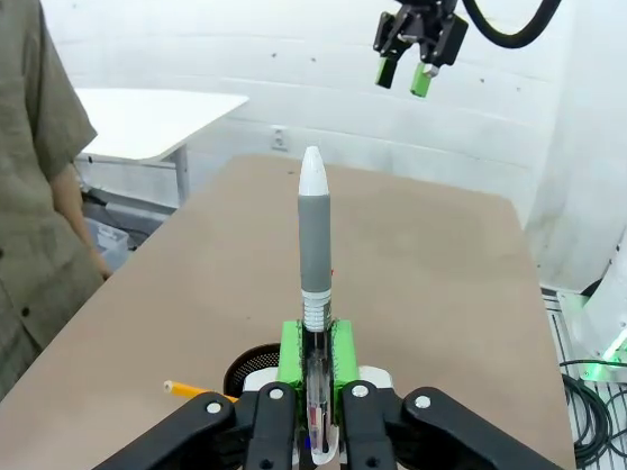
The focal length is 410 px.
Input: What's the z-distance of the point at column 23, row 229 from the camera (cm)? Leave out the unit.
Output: 48.5
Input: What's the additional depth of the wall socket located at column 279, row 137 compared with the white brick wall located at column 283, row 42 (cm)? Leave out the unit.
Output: 25.8
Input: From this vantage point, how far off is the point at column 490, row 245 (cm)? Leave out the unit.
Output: 62.1
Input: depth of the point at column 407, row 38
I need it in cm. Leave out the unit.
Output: 46.5
